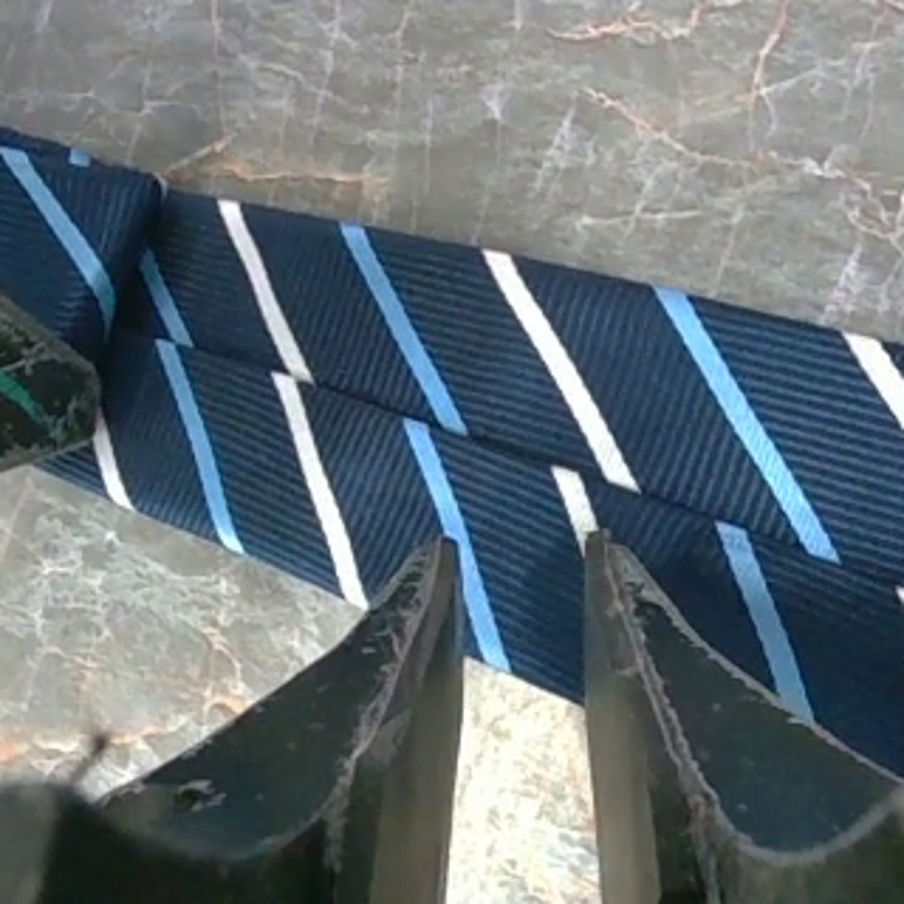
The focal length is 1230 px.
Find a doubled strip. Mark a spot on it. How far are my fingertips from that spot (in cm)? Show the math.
Where the fingertips would meet: pixel (520, 571), depth ≈ 15.0 cm
Doubled strip: pixel (676, 300), depth ≈ 16.5 cm
Ahead = object depth - fingertip depth = 16.5 - 15.0 = 1.5 cm
Right of the fingertips ≈ 2.1 cm
Down from the fingertips ≈ -3.5 cm
Straight-line distance = √(ahead² + right² + down²) = √(1.5² + 2.1² + (-3.5)²) = 4.3 cm
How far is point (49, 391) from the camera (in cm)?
17.6
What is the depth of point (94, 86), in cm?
21.5
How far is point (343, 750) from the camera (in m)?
0.085
